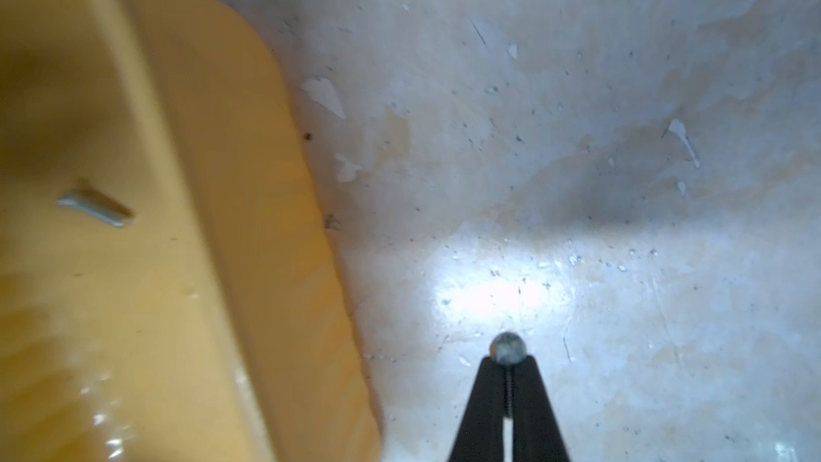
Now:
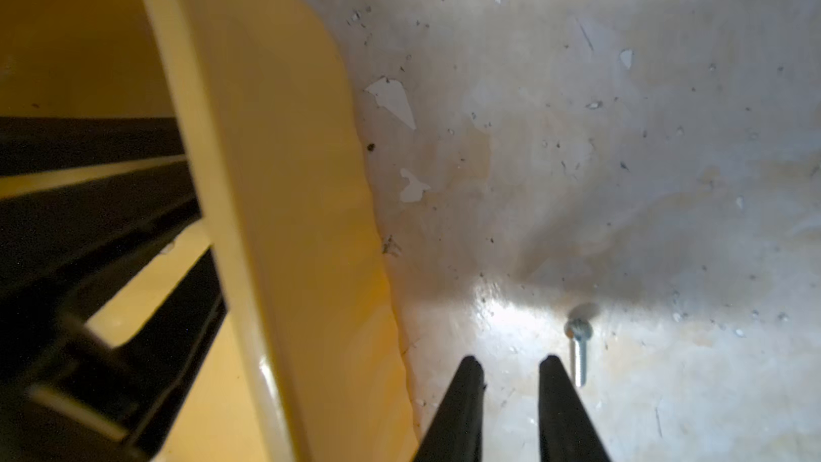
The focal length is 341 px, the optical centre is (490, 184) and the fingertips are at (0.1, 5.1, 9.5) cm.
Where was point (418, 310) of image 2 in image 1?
[360, 275]
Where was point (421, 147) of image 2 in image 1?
[351, 133]
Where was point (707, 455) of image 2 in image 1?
[608, 372]
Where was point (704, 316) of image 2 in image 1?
[593, 257]
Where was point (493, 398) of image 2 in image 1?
[430, 345]
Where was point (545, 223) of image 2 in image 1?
[460, 191]
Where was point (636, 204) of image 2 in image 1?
[531, 169]
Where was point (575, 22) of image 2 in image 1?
[470, 23]
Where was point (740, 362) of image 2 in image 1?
[625, 292]
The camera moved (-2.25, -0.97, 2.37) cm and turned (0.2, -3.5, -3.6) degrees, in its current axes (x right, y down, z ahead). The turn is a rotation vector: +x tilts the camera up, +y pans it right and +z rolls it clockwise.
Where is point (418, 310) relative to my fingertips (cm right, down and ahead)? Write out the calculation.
Match in image 1: (360, 275)
Lens distortion: small
Without the rotation = (360, 275) rotated by (-0.2, 3.5, 3.6) degrees = (378, 267)
Shift in y = 267 - 310 = -43 px
Pixels from centre = 267 - 184 = 83 px
Depth = (focal length * move down - pixels from centre * move ahead) / shift = (341 * (-0.97) - 83 * 2.37) / (-43) = (-330.77 - 196.71) / (-43) = -527.48 / (-43) = 12.3 cm
Right of the camera ≈ -2.6 cm
Down from the camera ≈ 4.2 cm
Offset = (right, down, depth) - fingertips = (-2.6, 4.2, 12.3) - (0.1, 5.1, 9.5) = (-2.7, -0.9, 2.8) cm
Between the fingers? no
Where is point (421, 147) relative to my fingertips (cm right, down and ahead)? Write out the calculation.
Match in image 1: (351, 133)
Lens distortion: small
Without the rotation = (351, 133) rotated by (-0.2, 3.5, 3.6) degrees = (378, 128)
Shift in x = 378 - 421 = -43 px
Pixels from centre = 378 - 490 = -112 px
Depth = (focal length * move right - pixels from centre * move ahead) / shift = (341 * (-2.25) - (-112) * 2.37) / (-43) = (-767.25 - (-265.44)) / (-43) = -501.81 / (-43) = 11.7 cm
Right of the camera = (x - centre x) * depth / focal length = (421 - 490) * 11.7 / 341 = -2.4 cm
Down from the camera = (y - centre y) * depth / focal length = (147 - 184) * 11.7 / 341 = -1.3 cm
Offset = (right, down, depth) - fingertips = (-2.4, -1.3, 11.7) - (0.1, 5.1, 9.5) = (-2.5, -6.4, 2.2) cm
Between the fingers? no
